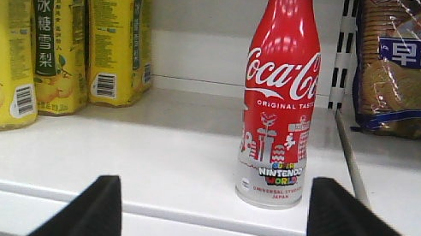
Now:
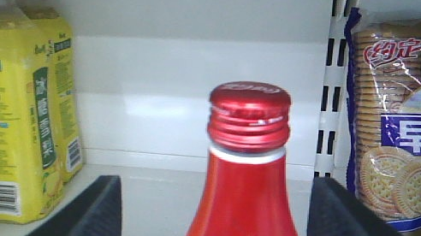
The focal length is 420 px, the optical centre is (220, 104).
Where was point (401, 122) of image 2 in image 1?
[394, 44]
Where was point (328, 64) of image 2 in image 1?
[344, 15]
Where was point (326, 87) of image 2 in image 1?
[342, 33]
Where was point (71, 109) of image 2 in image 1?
[148, 39]
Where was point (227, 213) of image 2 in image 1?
[282, 2]
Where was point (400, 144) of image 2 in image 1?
[392, 59]
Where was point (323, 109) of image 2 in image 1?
[338, 51]
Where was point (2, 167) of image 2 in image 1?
[106, 62]
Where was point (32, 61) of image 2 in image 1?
out of view
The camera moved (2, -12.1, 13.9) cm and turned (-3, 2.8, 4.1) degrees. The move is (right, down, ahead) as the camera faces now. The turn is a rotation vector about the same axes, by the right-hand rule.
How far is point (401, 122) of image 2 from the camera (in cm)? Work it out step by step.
In image 1: (394, 44)
Lens distortion: small
Corrected for the turn = (394, 44) rotated by (3, -2.8, -4.1) degrees = (367, 11)
Parallax in y = 11 − 122 = -111 px
Pixels from centre = 11 − 104 = -93 px
Depth = (focal length × move down − pixels from centre × move ahead) / parallax = (420 × (-12.1) − (-93) × 13.9) / (-111) = (-5082 − (-1292.7)) / (-111) = -3789.3 / (-111) = 34.1 cm
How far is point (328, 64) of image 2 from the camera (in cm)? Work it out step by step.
In image 1: (344, 15)
Lens distortion: small
Corrected for the turn = (344, 15) rotated by (3, -2.8, -4.1) degrees = (316, -15)
Parallax in y = -15 − 64 = -79 px
Pixels from centre = -15 − 104 = -119 px
Depth = (focal length × move down − pixels from centre × move ahead) / parallax = (420 × (-12.1) − (-119) × 13.9) / (-79) = (-5082 − (-1654.1)) / (-79) = -3427.9 / (-79) = 43.4 cm
